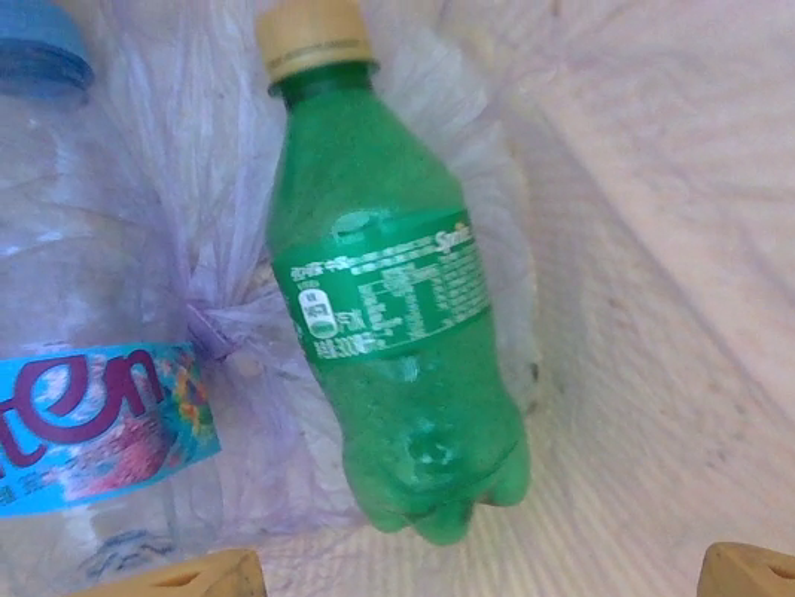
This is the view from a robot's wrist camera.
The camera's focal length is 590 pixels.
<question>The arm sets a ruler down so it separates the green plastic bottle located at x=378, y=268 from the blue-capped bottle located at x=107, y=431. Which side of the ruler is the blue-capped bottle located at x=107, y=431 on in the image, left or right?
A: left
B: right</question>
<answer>A</answer>
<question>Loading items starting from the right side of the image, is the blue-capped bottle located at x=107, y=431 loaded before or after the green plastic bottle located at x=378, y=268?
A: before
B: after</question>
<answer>B</answer>
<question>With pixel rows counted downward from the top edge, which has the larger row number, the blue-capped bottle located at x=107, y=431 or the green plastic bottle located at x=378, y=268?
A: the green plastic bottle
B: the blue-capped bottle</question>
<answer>B</answer>
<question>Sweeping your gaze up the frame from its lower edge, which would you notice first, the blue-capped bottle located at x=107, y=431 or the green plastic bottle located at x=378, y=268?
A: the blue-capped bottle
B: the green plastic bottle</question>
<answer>A</answer>
